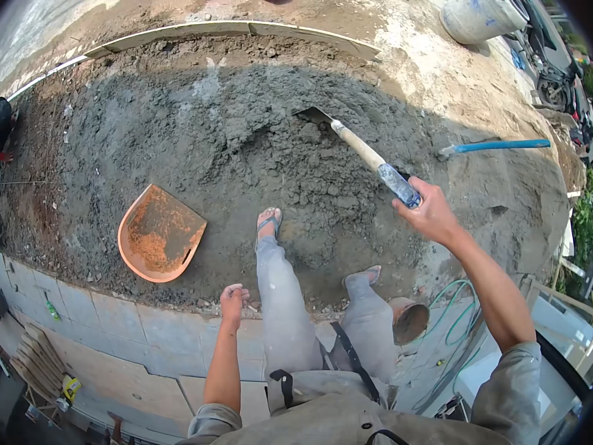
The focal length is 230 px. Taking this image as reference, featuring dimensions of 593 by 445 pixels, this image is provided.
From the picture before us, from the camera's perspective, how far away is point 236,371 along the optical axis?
0.416 m

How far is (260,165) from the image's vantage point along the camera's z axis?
107.3 centimetres

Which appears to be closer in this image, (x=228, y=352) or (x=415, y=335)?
(x=228, y=352)

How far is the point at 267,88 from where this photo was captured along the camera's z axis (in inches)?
34.98

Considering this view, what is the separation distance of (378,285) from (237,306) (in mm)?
984

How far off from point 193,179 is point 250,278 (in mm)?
584

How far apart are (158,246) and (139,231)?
0.131m

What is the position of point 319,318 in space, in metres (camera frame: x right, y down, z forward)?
(0.138, 0.563, 1.250)

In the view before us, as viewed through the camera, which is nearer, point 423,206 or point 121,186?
point 423,206

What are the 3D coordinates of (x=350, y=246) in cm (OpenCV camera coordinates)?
(29.5, 13.3, 123.0)

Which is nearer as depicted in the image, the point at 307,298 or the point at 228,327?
the point at 228,327

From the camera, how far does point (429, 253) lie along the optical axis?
1.310 m

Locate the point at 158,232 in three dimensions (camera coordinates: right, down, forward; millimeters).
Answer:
(-710, 50, 1024)

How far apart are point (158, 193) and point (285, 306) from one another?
2.810 ft

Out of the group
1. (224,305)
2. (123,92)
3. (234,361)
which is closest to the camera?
(234,361)

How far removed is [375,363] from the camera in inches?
19.15

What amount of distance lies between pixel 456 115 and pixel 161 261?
1.921m

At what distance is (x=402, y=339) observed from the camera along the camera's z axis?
1.183 meters

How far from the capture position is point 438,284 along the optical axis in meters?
1.415

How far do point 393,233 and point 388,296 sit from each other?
1.355 ft

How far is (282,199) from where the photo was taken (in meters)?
1.113

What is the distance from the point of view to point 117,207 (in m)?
0.959

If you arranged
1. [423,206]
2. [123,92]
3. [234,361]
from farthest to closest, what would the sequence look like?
[123,92]
[234,361]
[423,206]
